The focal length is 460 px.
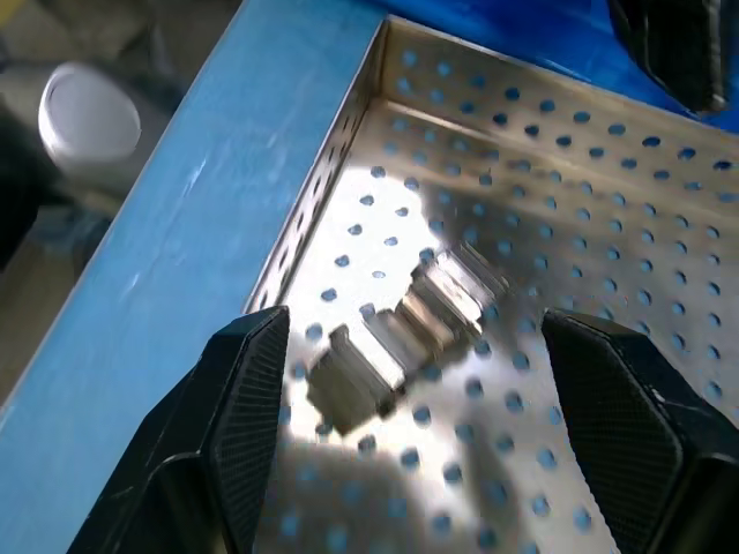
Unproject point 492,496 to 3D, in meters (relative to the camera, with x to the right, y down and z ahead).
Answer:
(0.040, 0.069, 0.143)

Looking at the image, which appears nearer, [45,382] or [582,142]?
[45,382]

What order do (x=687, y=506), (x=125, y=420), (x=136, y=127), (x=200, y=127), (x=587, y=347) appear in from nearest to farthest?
(x=687, y=506), (x=587, y=347), (x=125, y=420), (x=200, y=127), (x=136, y=127)

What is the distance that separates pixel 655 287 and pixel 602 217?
0.117 feet

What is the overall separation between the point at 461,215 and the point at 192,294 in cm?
10.8

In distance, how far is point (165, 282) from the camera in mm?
159

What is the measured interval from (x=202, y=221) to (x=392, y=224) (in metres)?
0.07

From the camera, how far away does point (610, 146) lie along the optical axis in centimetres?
19.4

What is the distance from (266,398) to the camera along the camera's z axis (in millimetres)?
82

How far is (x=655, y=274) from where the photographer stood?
185mm

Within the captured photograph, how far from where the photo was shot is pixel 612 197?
7.79 inches

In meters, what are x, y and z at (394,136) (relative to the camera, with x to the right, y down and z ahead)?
(0.013, -0.063, 0.199)

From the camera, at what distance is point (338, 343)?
15.3 cm

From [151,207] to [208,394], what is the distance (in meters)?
0.12

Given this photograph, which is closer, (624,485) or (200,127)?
(624,485)

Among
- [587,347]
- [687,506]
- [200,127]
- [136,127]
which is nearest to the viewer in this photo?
[687,506]

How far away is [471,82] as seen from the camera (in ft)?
0.62

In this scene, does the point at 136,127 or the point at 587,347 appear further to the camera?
the point at 136,127

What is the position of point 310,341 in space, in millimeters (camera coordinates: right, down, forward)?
(-19, 21, 159)

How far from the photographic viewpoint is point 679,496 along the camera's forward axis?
0.197ft

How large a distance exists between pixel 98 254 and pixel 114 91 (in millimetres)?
219

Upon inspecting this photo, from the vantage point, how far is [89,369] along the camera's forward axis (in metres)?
0.14

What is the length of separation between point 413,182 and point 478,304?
2.34 inches
